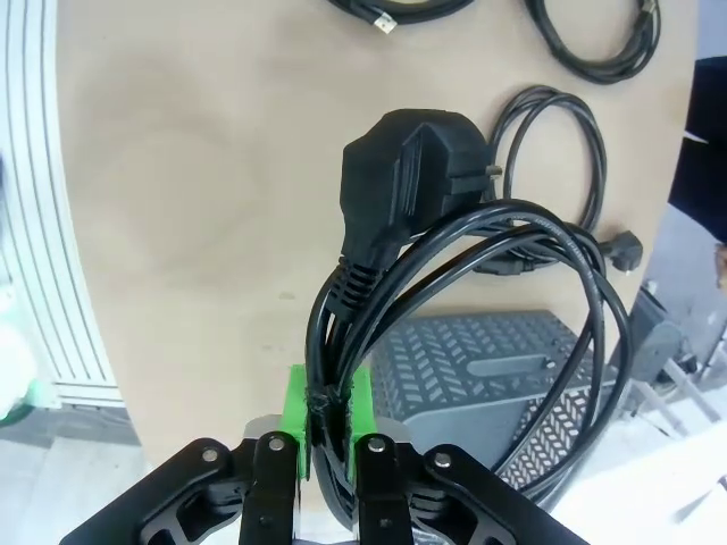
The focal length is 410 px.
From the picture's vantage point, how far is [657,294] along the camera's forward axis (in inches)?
64.01

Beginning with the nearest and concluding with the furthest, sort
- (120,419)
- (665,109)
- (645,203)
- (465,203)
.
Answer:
(465,203)
(665,109)
(645,203)
(120,419)

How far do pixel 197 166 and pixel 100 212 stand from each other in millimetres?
96

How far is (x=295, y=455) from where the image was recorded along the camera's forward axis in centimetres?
9.6

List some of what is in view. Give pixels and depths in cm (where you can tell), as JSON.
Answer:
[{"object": "chunky moulded plug", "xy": [415, 170], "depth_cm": 10.9}, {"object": "thin black coiled cable", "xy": [534, 243]}]

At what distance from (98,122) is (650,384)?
2664 mm

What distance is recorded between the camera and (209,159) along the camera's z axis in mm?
289

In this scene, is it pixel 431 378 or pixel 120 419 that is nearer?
pixel 431 378

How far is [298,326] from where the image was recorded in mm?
374

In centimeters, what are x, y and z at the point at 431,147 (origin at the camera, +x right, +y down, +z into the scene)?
(1.8, -3.6, 10.7)

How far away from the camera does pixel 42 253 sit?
0.432 m

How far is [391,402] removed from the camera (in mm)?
310

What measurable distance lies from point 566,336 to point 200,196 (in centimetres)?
35.2

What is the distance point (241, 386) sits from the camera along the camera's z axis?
0.399 m

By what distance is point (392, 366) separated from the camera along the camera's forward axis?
1.087ft

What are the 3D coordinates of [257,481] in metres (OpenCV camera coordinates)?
(-0.024, 0.046, 0.085)

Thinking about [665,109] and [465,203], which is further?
[665,109]

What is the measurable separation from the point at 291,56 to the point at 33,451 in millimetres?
2047
